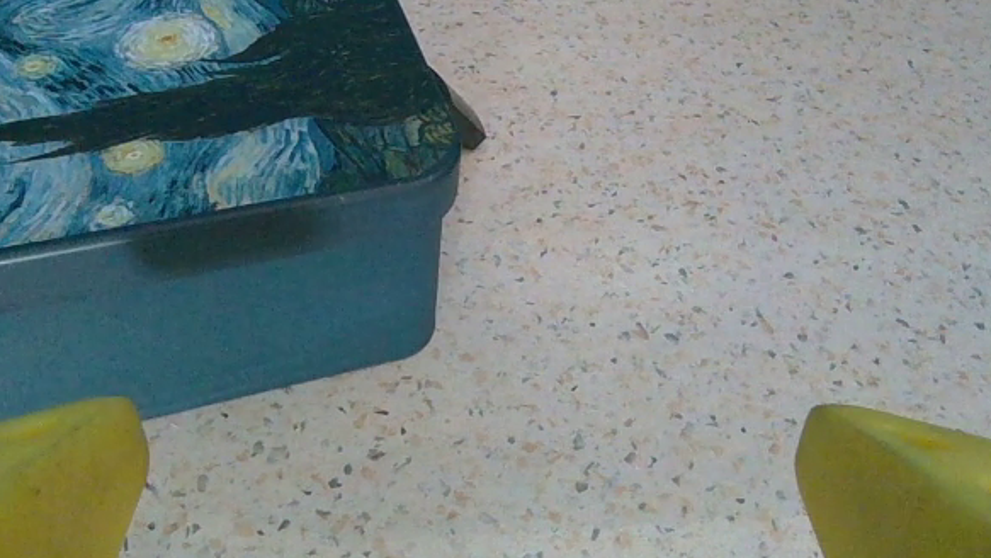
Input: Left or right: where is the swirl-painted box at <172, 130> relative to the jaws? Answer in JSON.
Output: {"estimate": "left"}
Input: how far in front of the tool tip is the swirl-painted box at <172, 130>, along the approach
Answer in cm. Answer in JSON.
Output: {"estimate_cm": 6.2}
